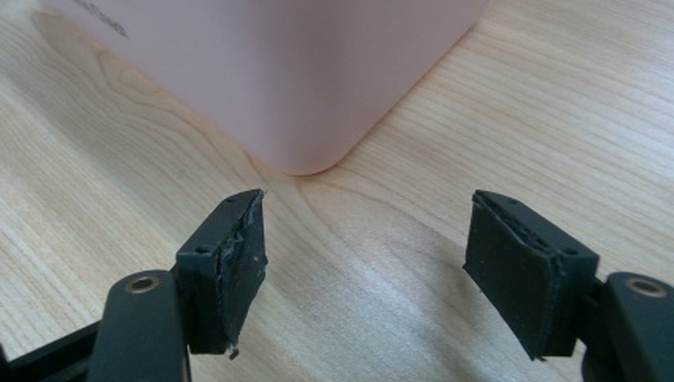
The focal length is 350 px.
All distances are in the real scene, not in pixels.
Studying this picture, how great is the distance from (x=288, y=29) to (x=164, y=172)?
0.271 ft

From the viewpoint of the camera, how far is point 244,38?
0.08 meters

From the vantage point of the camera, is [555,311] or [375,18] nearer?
[555,311]

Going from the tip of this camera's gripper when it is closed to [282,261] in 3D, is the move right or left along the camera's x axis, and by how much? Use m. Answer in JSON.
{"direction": "left", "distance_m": 0.027}

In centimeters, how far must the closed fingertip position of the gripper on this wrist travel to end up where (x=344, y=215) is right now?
1.3

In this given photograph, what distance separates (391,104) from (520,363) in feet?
0.32

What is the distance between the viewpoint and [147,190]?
0.13m

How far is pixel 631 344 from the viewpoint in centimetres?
5.0

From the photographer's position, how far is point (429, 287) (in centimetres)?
11.0

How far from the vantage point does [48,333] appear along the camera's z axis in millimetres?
105

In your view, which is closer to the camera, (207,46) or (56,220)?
(207,46)

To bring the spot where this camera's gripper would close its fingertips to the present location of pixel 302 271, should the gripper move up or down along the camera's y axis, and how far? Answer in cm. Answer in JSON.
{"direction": "down", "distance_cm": 2.0}

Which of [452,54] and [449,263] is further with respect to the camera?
[452,54]

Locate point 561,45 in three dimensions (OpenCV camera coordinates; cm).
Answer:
(11.0, -7.0, 16.7)

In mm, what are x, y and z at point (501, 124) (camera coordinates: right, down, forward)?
(68, -27, 142)

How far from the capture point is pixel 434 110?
0.483ft

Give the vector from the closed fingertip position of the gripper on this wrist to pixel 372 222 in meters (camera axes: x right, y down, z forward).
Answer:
(0.004, 0.005, 0.009)

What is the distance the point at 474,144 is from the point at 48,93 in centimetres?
18.9

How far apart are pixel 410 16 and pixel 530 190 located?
77mm

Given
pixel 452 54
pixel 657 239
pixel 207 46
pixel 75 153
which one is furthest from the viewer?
pixel 452 54

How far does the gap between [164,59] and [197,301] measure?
10.0cm

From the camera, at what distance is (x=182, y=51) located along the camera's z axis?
0.363 ft

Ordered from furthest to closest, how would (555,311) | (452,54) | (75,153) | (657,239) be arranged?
(452,54) > (75,153) > (657,239) > (555,311)

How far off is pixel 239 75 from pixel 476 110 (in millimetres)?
100

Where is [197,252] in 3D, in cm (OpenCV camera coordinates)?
(-2.6, 1.2, 6.6)

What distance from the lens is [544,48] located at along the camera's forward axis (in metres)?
0.17

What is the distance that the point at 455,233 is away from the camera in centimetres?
11.9
